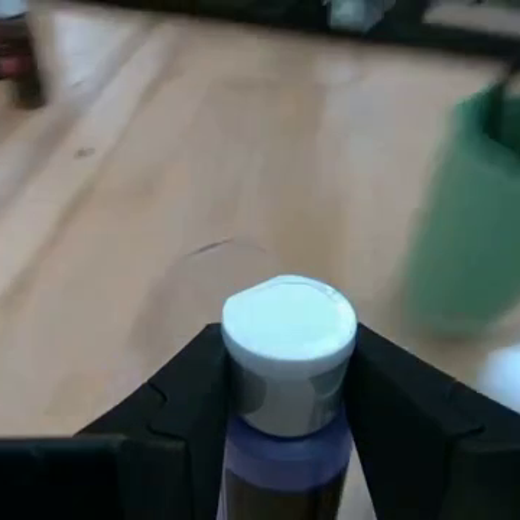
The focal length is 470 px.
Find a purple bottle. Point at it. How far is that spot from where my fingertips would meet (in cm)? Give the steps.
Where the fingertips would meet: pixel (281, 341), depth ≈ 10.9 cm
Purple bottle: pixel (289, 317), depth ≈ 9.1 cm
Forward = object depth − fingertip depth = 9.1 − 10.9 = -1.8 cm
Right of the fingertips ≈ 0.0 cm
Down from the fingertips ≈ -0.8 cm
Distance = √(forward² + right² + down²) = √((-1.8)² + 0.0² + (-0.8)²) = 2.0 cm
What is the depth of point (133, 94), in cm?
45.6
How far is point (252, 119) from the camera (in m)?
0.437
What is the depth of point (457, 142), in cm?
20.7
